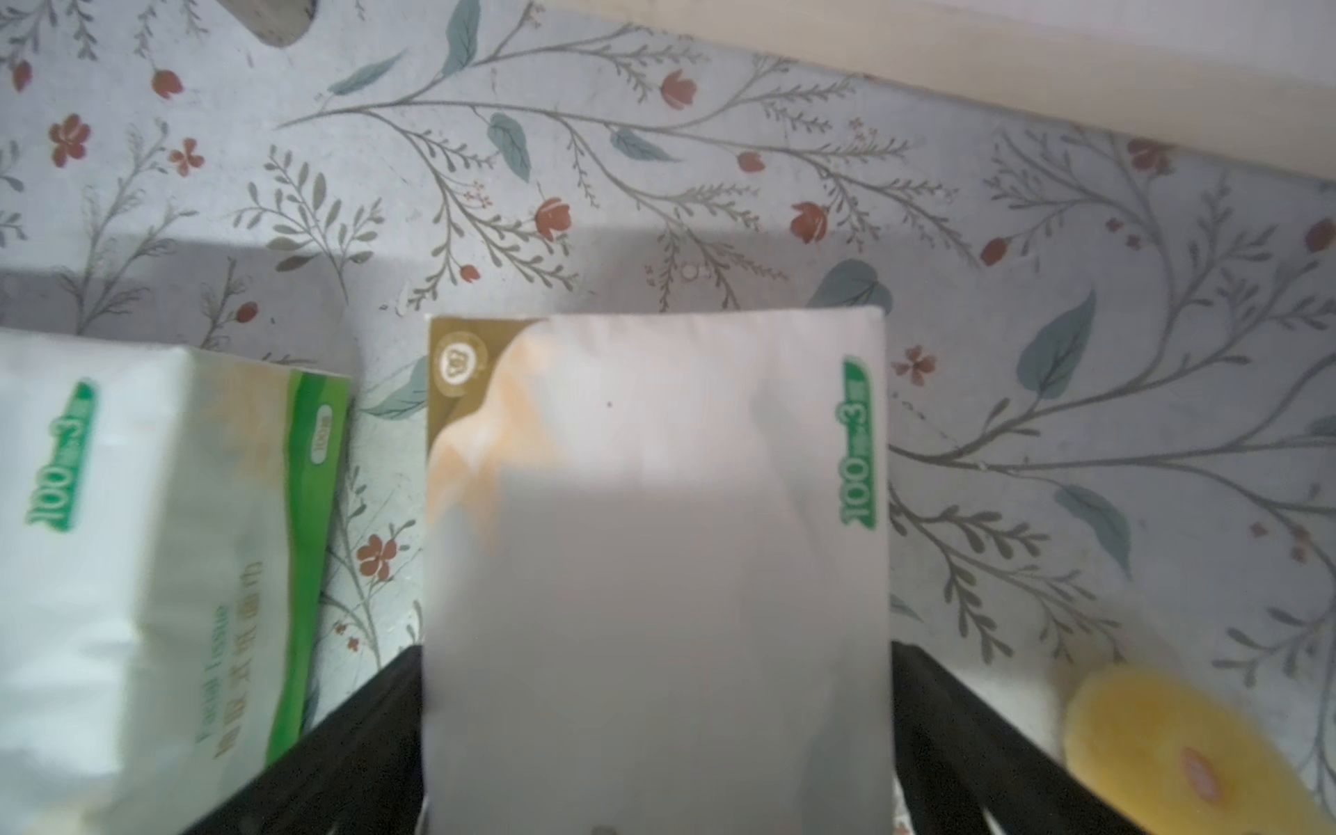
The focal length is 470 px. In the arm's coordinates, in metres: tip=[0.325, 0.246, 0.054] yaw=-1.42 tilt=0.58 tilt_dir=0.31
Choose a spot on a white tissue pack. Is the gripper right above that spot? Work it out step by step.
White tissue pack: pixel (169, 454)
Where the gripper would land: (679, 612)
Gap right in the image ≈ -0.104 m
Gap up in the image ≈ 0.041 m
Image right, in the arm's axes = (cos(yaw), sin(yaw)) = (cos(-1.42), sin(-1.42)) = (0.150, -0.989)
Image up, in the arm's axes = (-sin(yaw), cos(yaw)) = (0.989, 0.150)
Move = gap right · image right + gap up · image up = -0.104 · (0.150, -0.989) + 0.041 · (0.989, 0.150) = (0.025, 0.109) m
Goal = tip + move = (0.325, 0.246) + (0.025, 0.109) = (0.350, 0.355) m
Length of the move = √(0.025² + 0.109²) = 0.112 m
Lined up (within 0.02 m)? 0.112 ≥ 0.02, so no
